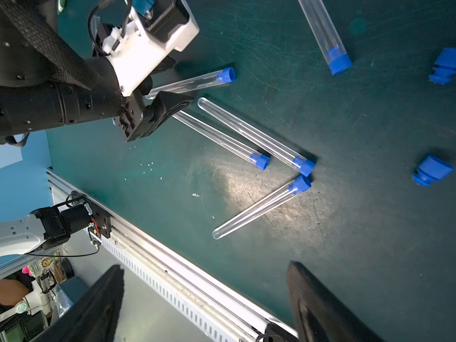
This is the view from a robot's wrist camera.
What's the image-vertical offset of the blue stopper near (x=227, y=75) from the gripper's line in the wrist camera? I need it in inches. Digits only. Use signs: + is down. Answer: -2.8
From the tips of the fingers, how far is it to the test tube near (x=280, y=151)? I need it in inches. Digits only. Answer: 6.7
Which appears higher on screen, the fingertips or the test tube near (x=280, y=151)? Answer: the test tube near (x=280, y=151)
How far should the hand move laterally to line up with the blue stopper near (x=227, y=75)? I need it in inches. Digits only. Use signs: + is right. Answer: 1.1
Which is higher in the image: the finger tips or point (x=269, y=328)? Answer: the finger tips
